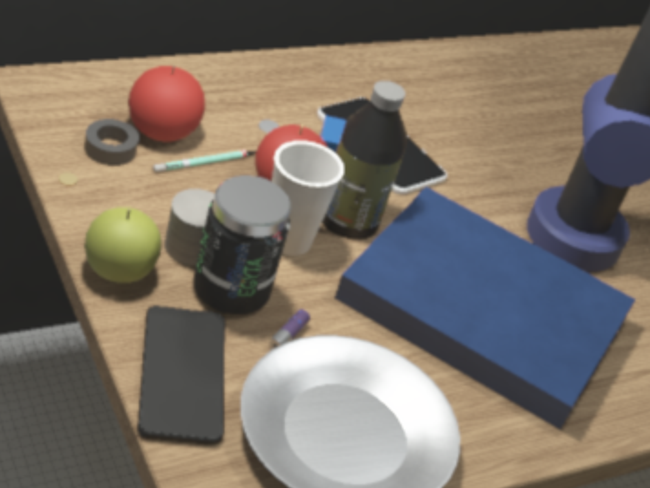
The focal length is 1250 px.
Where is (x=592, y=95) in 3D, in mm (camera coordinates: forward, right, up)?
(1236, 265, 146)

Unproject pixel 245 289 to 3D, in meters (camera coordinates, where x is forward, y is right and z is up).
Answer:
(1.102, -0.070, -0.040)

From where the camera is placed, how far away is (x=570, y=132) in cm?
148.0

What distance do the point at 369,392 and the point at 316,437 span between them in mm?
75

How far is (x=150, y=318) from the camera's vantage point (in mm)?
1090

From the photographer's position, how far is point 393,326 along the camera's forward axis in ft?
3.78

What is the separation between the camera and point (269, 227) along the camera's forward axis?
1062mm

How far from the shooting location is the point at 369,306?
3.790ft

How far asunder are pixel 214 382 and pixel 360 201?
0.26 m

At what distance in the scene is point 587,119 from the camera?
1.22m

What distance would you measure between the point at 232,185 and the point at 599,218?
1.313ft

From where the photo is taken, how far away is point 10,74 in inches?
51.91

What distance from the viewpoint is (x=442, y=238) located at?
122.5 cm
